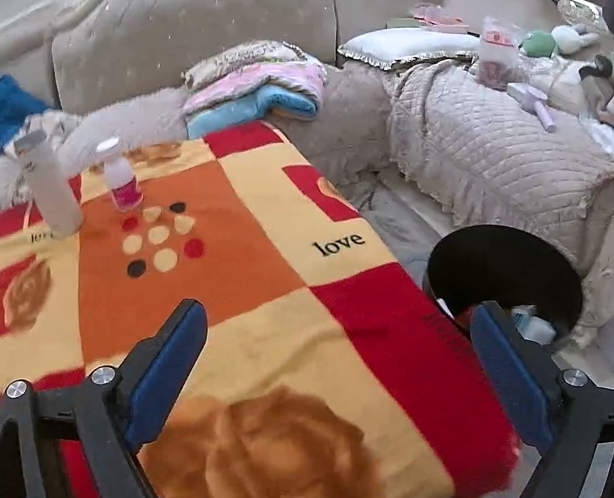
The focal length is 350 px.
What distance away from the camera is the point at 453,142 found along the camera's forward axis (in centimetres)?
98.5

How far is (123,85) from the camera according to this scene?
136.0cm

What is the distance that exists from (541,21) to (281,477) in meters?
1.834

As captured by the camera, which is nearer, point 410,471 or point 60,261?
point 410,471

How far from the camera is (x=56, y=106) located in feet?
4.447

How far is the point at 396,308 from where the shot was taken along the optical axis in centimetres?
32.2

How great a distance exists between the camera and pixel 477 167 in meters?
0.900

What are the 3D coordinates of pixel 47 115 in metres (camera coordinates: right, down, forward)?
(-1.142, -0.529, 1.107)

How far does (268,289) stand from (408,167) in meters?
1.046

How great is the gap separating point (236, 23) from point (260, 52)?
41.7 centimetres

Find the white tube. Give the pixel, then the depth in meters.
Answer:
[50, 190], 0.413 meters

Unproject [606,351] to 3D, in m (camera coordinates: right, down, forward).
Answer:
(0.796, 0.311, 0.654)

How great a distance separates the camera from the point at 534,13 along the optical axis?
1.079 m

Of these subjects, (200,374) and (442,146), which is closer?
(200,374)

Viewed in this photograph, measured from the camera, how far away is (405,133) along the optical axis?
3.904 ft

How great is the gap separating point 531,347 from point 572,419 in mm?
29

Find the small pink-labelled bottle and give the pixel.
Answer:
(123, 179)

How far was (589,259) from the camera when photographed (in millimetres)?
622

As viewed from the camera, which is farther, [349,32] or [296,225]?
[349,32]
